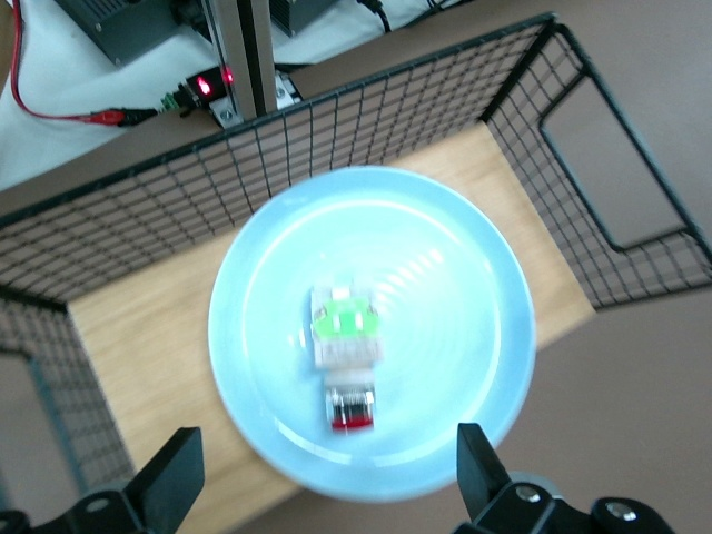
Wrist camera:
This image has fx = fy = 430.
### Would the hand remain short of the plate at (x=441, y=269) following a 25 centimetres forward move along its axis? (yes/no)
no

### Please tell me how far I should go up or down in the end effector's frame to center on the plate. Reply in plain English.
The vertical component of the plate's offset from the gripper axis, in the wrist image, is 5.4 centimetres up.

### Horizontal alignment with the plate requires moving which way, left or right? Reply in plain English.
To grasp the plate, the jaws have to slide right.

